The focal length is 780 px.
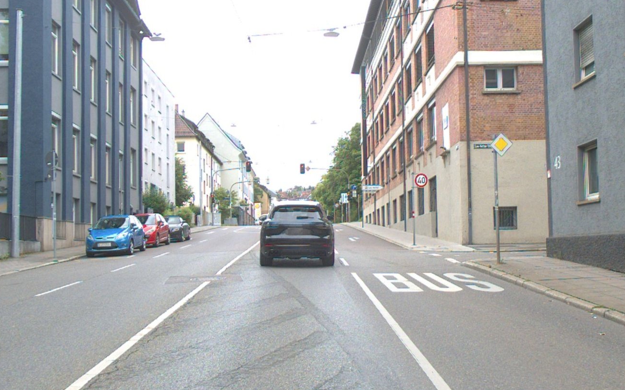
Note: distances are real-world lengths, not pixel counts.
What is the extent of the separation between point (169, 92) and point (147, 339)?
70645 mm

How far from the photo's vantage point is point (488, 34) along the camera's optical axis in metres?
32.0

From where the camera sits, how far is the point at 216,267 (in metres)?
19.4

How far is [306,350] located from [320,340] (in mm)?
663

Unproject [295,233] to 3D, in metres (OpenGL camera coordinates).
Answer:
(-0.44, -0.93, -19.37)

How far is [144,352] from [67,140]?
2772cm

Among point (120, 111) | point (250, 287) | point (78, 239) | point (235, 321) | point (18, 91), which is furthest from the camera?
point (120, 111)

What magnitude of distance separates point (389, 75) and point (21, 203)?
104 ft

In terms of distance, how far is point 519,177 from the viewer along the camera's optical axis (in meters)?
31.6

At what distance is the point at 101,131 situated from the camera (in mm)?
40441

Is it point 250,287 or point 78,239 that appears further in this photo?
point 78,239

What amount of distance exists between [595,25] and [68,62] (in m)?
24.6

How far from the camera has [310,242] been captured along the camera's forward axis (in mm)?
19406

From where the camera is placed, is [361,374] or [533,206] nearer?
[361,374]

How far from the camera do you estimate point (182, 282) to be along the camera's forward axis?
53.1 ft

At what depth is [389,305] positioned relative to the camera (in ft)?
39.7

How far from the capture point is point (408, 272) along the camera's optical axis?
706 inches

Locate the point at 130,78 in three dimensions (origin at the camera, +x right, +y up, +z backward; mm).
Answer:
(-11088, 6775, -47481)

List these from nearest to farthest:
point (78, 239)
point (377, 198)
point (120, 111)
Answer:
point (78, 239)
point (120, 111)
point (377, 198)

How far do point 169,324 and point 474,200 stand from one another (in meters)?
22.9

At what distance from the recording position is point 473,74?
31.9 m

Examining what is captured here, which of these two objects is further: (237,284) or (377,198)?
(377,198)

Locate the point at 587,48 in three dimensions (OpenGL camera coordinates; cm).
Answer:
(638, 324, -1797)
